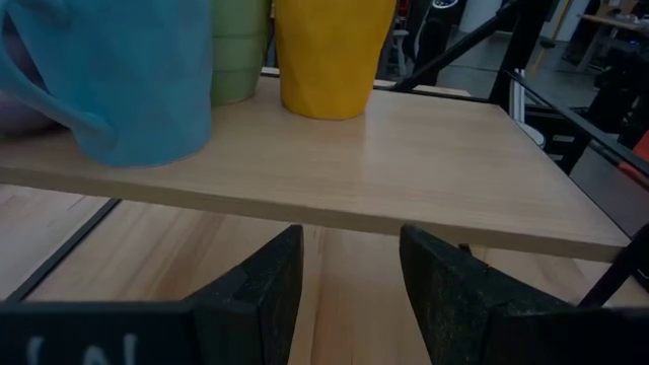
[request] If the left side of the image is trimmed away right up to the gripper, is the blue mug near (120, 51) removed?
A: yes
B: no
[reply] A: yes
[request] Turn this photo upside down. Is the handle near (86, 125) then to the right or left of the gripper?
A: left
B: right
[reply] B: right
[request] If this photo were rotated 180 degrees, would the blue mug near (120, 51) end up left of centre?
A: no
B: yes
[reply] A: no
